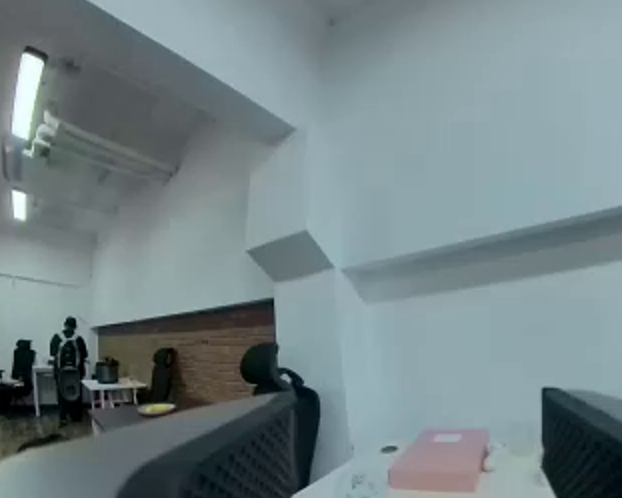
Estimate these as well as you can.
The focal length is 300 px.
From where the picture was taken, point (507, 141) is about 86 centimetres away.
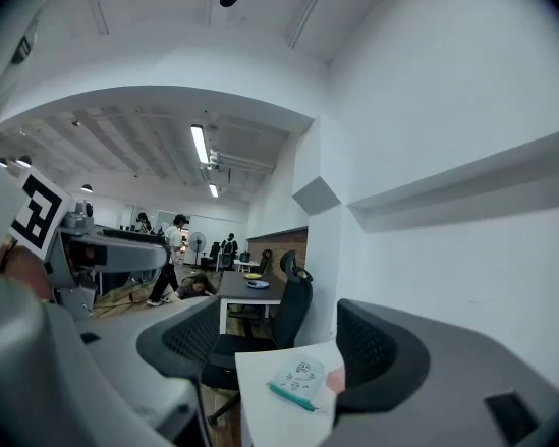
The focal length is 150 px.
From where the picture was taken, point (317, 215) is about 112 centimetres away.
